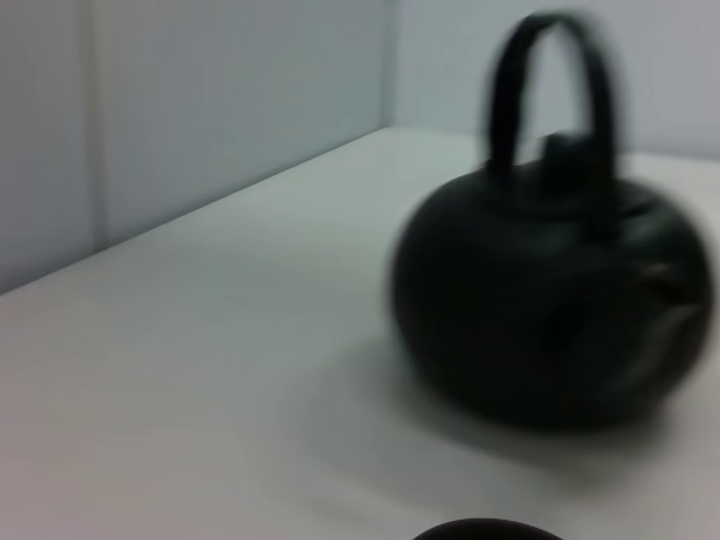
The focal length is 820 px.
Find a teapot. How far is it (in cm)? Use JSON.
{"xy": [548, 308], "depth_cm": 29.1}
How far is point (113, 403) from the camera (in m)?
0.356
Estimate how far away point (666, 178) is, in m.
0.662
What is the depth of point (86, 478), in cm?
30.7
